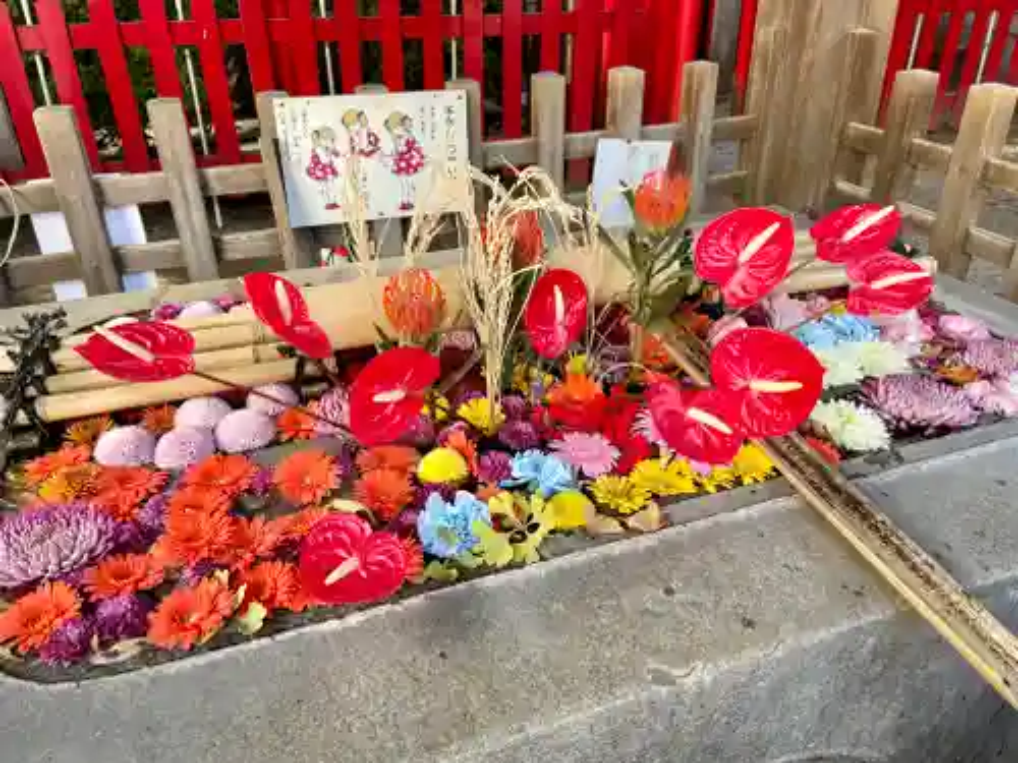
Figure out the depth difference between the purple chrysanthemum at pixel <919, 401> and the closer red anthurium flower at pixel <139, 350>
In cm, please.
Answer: 19.5cm.
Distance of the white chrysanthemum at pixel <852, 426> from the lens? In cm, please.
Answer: 116.4cm.
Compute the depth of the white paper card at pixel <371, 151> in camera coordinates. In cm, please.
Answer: 164.8cm.
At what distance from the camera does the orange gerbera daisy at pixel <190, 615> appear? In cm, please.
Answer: 94.4cm.
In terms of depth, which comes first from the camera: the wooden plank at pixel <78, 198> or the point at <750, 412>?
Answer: The point at <750, 412>.
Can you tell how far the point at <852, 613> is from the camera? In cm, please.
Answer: 97.8cm.
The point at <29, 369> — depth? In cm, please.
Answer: 117.1cm.
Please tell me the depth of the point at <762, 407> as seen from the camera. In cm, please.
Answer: 98.9cm.
